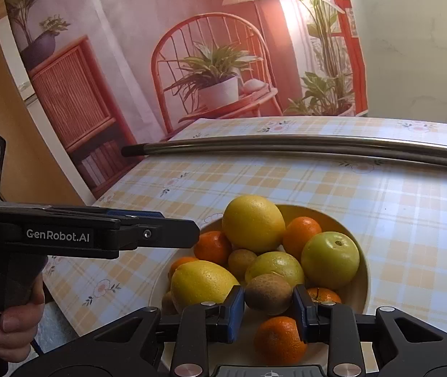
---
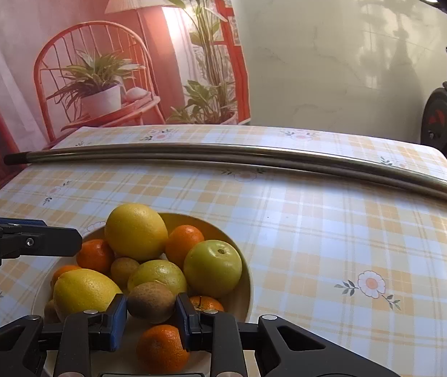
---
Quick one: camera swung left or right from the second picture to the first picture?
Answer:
left
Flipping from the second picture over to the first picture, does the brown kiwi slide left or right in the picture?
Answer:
right
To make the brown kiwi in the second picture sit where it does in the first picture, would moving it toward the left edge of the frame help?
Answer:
no
